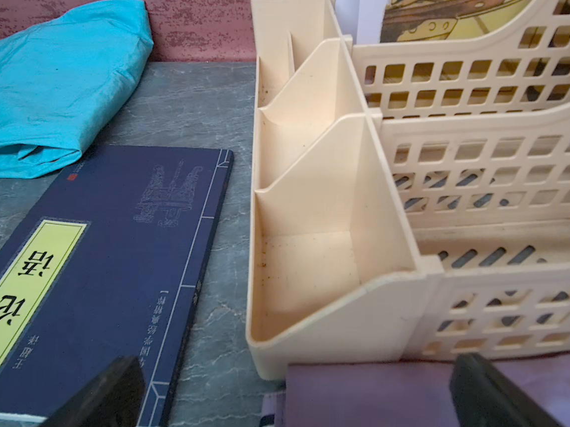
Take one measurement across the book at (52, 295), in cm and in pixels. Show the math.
True size ≈ 19.6 cm
Opposite edges: (21, 420), (89, 151)
Size in pixels = √((89 - 21)² + (420 - 151)²) = 277 px
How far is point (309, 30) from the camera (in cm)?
29.5
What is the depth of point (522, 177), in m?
0.201
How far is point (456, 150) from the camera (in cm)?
18.4
